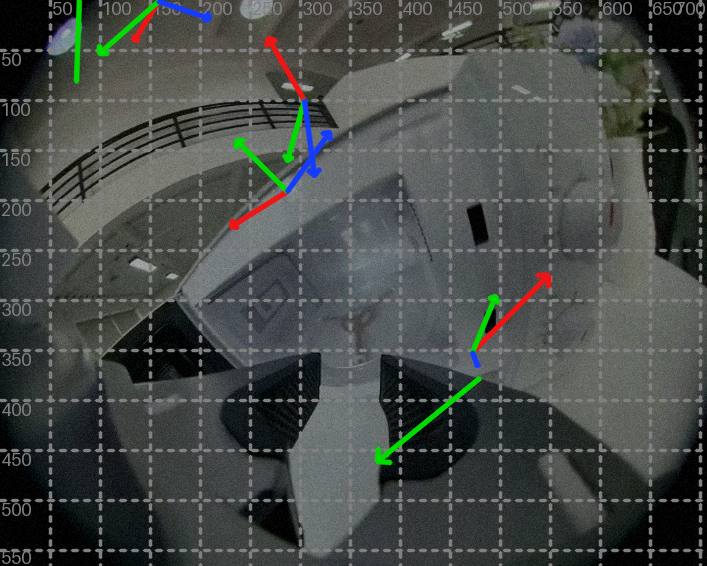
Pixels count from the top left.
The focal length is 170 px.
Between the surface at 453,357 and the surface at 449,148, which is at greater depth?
Of the surface at 453,357 and the surface at 449,148, the one sitting further away is the surface at 453,357.
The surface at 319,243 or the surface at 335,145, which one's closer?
The nearer to the camera, of the surface at 335,145 and the surface at 319,243, is the surface at 335,145.
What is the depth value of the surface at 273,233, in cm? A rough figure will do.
The distance from the camera to the surface at 273,233 is 10 cm.
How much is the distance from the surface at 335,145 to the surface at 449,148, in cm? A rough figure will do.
The vector from the surface at 335,145 to the surface at 449,148 has a length of 6 cm.
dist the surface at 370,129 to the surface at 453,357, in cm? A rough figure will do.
The surface at 370,129 and the surface at 453,357 are 21 cm apart.
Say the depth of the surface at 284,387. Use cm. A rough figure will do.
Looking through the camera, the surface at 284,387 is about 6 cm away.
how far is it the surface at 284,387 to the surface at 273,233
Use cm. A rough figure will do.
The 3D distance between the surface at 284,387 and the surface at 273,233 comes to 9 cm.
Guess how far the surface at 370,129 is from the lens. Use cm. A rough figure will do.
From the lens, the surface at 370,129 is about 7 cm away.
